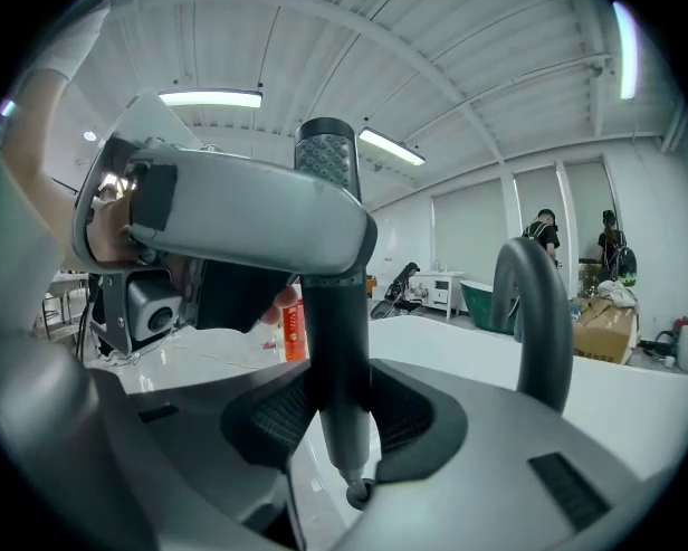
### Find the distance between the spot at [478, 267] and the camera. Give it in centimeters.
285.4 centimeters

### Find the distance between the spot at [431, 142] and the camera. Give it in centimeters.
231.0 centimeters

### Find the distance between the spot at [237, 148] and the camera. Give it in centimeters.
240.5 centimeters

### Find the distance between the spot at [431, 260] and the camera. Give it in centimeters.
371.1 centimeters

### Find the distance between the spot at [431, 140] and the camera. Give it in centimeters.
226.0 centimeters

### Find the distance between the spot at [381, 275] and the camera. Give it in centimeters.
508.0 centimeters

